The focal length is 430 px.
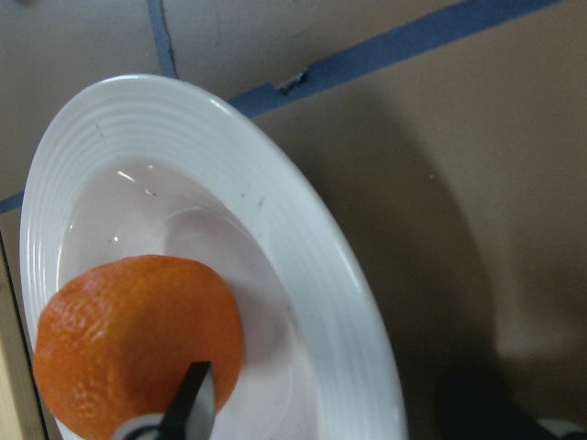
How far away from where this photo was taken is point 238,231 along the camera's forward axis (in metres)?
0.16

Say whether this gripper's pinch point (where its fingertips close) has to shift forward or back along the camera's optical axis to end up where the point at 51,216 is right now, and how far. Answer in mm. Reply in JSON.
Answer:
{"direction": "forward", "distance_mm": 55}

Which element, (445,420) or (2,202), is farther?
(2,202)

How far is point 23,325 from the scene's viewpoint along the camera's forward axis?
0.34 metres

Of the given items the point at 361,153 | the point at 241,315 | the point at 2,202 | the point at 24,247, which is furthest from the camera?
the point at 2,202

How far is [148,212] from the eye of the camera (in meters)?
0.19

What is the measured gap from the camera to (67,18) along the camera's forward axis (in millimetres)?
236

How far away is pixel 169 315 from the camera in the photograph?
5.47 inches

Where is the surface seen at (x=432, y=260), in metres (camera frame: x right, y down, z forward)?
(0.044, 0.013, 0.136)

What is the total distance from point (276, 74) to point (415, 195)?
0.07 m

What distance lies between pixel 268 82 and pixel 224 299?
0.275 feet

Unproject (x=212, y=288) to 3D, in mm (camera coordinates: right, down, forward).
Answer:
(-31, 25, 158)

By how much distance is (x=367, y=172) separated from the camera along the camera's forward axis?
0.14 meters

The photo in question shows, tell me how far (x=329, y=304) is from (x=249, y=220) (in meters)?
0.04

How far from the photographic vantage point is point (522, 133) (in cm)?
11.6

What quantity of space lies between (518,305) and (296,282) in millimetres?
65

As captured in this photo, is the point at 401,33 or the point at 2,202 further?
the point at 2,202

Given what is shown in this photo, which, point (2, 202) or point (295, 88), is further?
point (2, 202)

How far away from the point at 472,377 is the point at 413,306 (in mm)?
27

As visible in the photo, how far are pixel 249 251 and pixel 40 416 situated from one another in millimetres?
313

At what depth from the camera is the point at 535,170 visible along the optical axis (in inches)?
4.54

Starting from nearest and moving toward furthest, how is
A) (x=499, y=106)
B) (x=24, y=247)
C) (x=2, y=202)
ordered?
(x=499, y=106), (x=24, y=247), (x=2, y=202)

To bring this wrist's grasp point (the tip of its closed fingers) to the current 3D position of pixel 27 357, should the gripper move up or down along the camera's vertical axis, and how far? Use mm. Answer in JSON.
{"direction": "down", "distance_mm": 55}

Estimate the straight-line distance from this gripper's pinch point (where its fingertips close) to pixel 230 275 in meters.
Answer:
0.05

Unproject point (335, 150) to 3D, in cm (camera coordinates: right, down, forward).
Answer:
(1.4, -2.4, 15.0)

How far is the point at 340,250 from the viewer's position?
11.5 cm

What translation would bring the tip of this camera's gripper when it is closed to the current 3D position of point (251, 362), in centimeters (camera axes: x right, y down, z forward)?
(-3.0, 0.1, 1.7)
